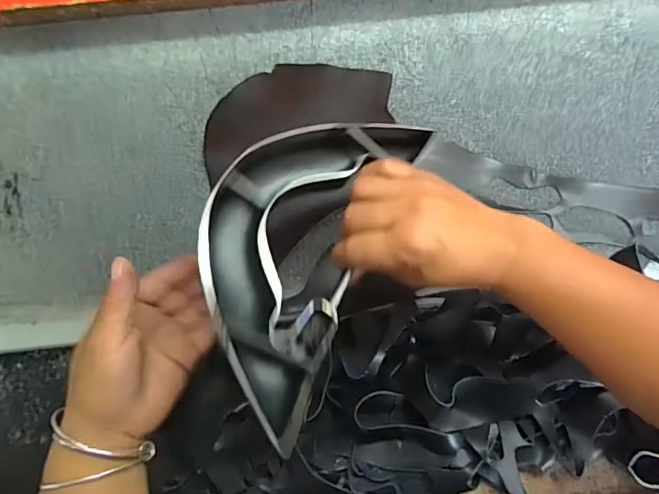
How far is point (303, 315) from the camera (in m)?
0.30
